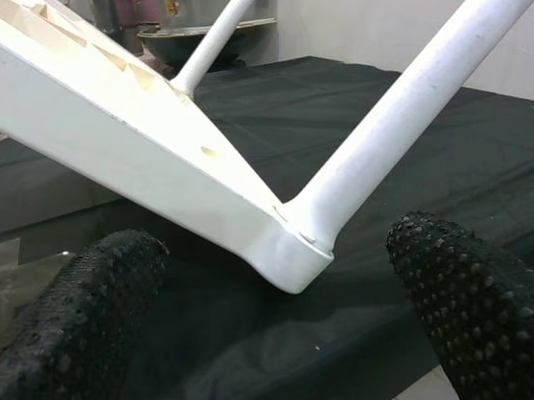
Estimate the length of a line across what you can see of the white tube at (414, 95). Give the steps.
Physical size ≈ 2.8 cm
Edges: (396, 81), (437, 114)
Size in pixels = √((437 − 396)² + (114 − 81)²) = 53 px
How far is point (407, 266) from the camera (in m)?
0.095
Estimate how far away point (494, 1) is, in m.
0.205
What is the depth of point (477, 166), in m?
0.448
